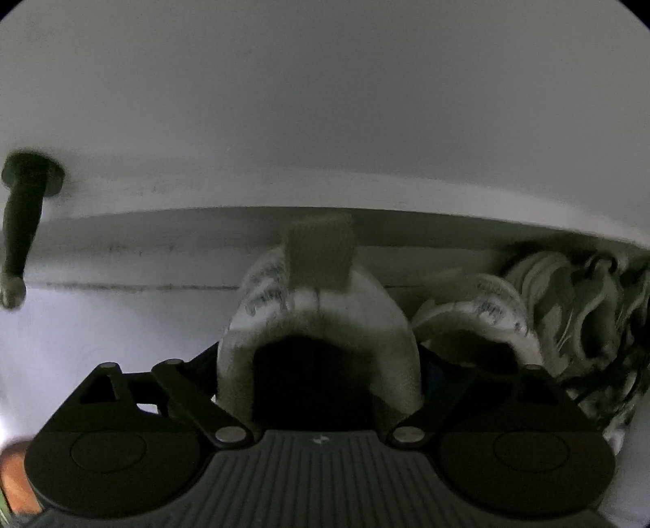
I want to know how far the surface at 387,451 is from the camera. 5.4 centimetres
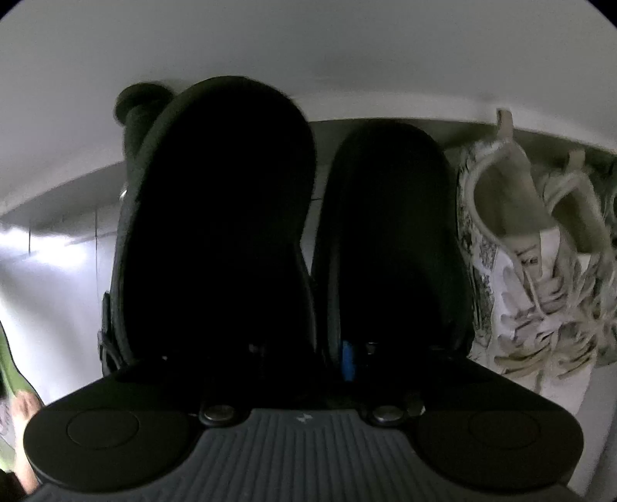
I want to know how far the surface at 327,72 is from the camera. 15.0 centimetres
